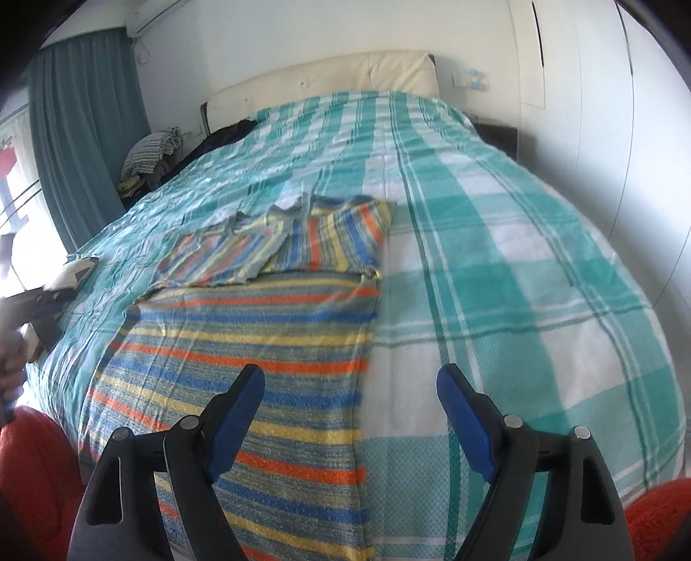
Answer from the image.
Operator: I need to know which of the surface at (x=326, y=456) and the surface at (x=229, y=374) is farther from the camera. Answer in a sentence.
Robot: That would be the surface at (x=229, y=374).
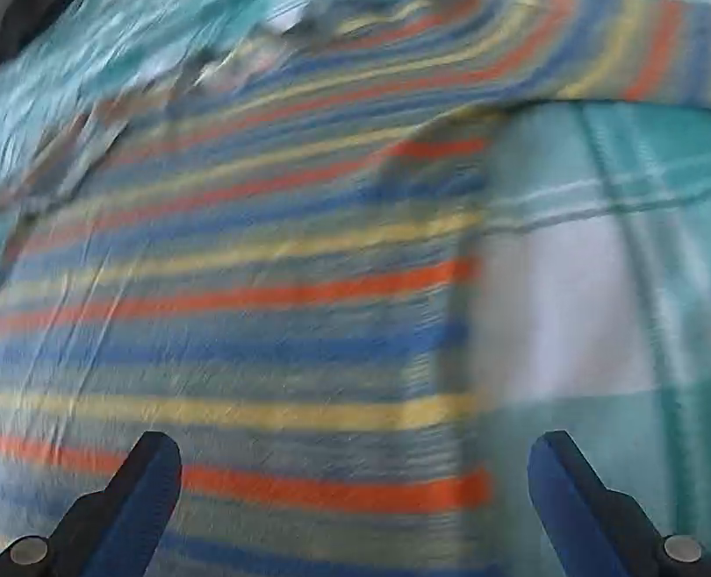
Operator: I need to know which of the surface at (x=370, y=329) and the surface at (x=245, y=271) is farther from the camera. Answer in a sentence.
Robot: That would be the surface at (x=245, y=271).
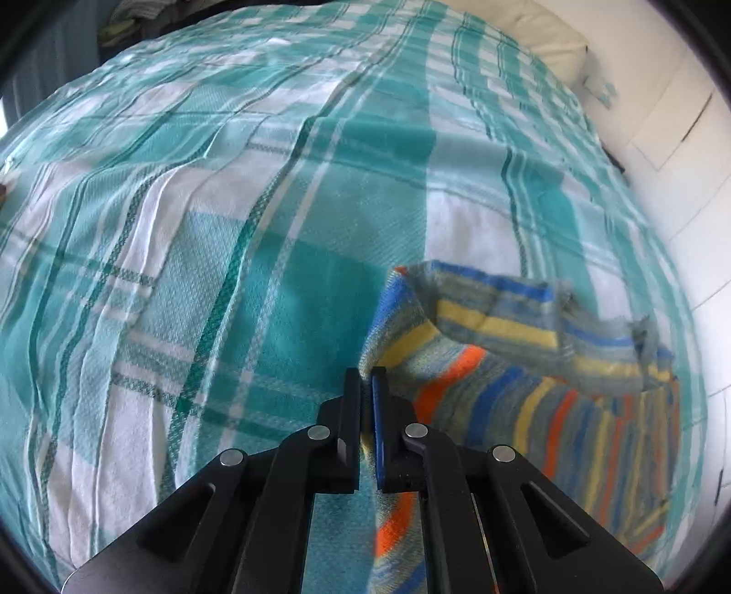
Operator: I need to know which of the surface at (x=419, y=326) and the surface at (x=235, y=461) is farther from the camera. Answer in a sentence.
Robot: That would be the surface at (x=419, y=326).
